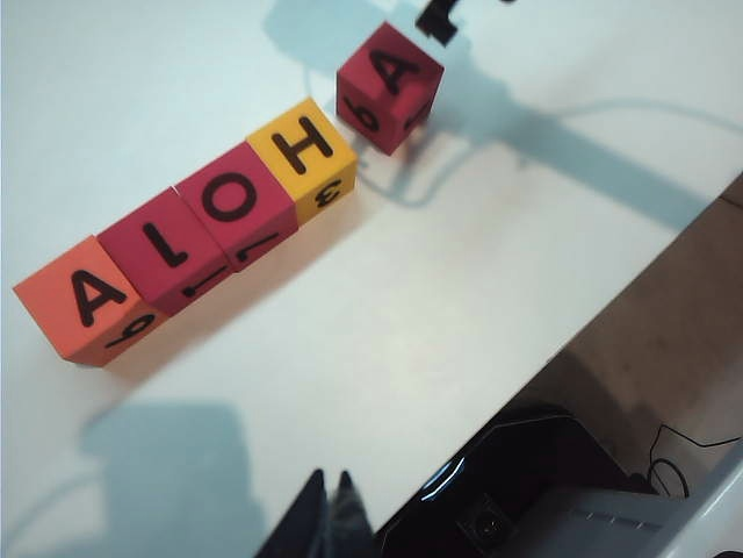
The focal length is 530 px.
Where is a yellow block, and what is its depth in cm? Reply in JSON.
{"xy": [300, 145], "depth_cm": 30.5}
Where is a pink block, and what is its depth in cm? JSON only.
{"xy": [236, 197], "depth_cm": 29.5}
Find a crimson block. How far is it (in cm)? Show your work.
Pixel: (388, 80)
Edge pixels: (354, 127), (418, 49)
Size in the image = √((418 − 354)² + (127 − 49)²) = 101 px
Real size ≈ 6.8 cm
Distance from the camera = focal length × real size ÷ size in the image = 530 × 6.8 ÷ 101 = 35.7 cm
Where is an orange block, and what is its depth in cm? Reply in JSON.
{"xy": [86, 307], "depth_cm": 28.4}
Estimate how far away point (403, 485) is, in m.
0.336
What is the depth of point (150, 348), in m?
0.339
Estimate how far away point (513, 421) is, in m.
0.980
